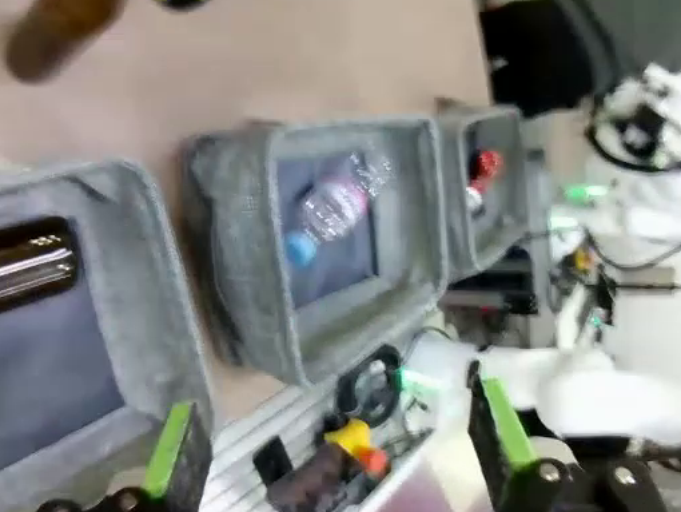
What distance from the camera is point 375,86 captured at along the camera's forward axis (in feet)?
2.04

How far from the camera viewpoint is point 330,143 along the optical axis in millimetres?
519

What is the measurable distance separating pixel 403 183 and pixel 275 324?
0.29 meters

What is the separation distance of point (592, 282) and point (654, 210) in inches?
27.48

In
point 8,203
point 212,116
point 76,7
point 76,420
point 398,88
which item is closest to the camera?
point 76,7

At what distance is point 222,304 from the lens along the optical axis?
1.309 feet

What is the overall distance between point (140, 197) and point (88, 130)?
0.289ft

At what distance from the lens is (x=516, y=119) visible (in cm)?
82.7

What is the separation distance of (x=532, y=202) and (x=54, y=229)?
182.9 cm

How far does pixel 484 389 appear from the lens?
13.7 cm

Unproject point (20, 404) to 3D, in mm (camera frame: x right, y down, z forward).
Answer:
(-229, 105, 283)

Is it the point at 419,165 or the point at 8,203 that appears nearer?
the point at 8,203

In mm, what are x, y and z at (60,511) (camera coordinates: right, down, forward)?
(-62, 57, 85)

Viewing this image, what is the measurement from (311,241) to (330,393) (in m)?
0.39

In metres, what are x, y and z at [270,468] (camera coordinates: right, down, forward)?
(-0.102, 0.315, 0.668)

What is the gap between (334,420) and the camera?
2.564 feet

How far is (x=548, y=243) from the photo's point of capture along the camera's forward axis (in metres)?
1.82

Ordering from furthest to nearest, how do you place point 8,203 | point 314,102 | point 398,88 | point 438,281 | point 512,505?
point 398,88, point 438,281, point 314,102, point 8,203, point 512,505

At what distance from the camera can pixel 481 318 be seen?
2885 millimetres

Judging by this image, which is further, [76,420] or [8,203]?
[76,420]

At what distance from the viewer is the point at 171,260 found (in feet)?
1.03

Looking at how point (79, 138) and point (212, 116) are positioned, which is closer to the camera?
point (79, 138)

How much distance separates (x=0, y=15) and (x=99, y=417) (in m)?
0.32
